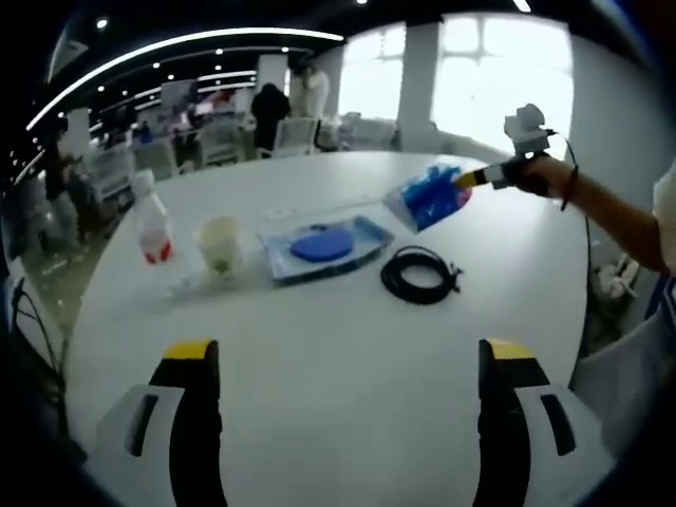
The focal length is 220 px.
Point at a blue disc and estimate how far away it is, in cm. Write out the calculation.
Location: (332, 243)
Edges: (293, 253), (353, 238)
Apparent size = √((353 − 293)² + (253 − 238)²) = 62 px
Real size ≈ 10.3 cm
Distance from the camera = focal length × real size ÷ apparent size = 220 × 10.3 ÷ 62 = 36.5 cm
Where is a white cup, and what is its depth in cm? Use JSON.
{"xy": [224, 248], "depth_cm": 23.9}
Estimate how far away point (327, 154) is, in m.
1.006
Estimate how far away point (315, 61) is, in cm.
403.3
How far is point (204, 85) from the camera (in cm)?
345.0
